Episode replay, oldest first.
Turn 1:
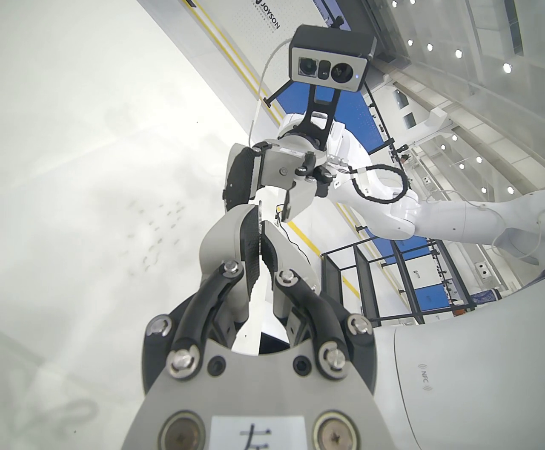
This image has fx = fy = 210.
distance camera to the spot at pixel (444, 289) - 3.657 m
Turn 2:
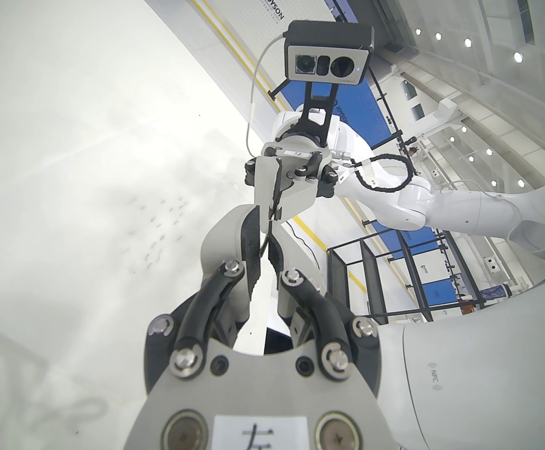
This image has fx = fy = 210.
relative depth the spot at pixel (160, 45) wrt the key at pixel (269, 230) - 0.236 m
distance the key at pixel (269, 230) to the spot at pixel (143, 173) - 0.216 m
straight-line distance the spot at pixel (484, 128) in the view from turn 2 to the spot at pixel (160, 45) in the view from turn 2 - 5.972 m
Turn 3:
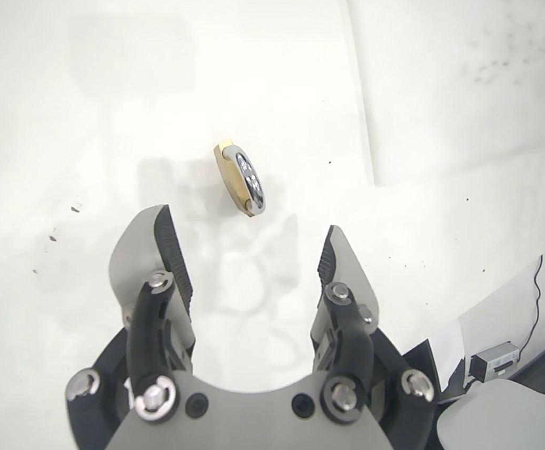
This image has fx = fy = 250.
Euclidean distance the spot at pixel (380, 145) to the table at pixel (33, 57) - 0.232 m
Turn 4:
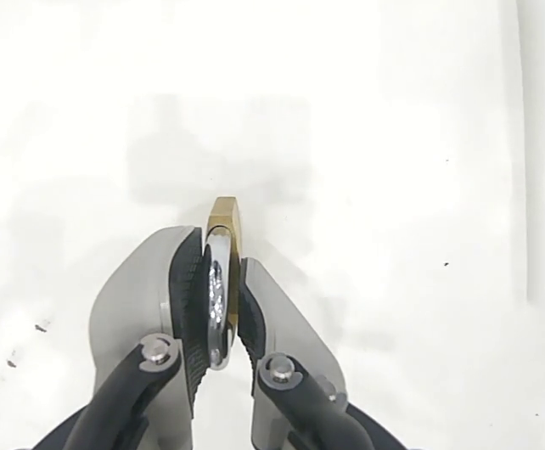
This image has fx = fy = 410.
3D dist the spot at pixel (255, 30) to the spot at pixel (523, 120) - 0.106 m
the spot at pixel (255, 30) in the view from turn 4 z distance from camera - 0.147 m
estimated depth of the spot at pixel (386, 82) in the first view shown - 5.237 m
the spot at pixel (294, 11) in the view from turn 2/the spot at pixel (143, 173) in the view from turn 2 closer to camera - the spot at pixel (143, 173) in the view from turn 2
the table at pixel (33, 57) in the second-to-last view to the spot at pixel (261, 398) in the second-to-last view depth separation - 0.066 m
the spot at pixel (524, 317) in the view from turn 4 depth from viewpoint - 0.188 m
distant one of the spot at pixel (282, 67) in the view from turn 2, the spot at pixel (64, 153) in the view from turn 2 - the spot at pixel (282, 67) in the view from turn 2
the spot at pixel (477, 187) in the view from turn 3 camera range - 0.238 m
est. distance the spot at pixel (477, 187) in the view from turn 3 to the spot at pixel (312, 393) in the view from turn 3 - 0.263 m
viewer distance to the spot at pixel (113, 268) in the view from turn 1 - 0.201 m
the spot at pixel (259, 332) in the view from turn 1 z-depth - 0.343 m
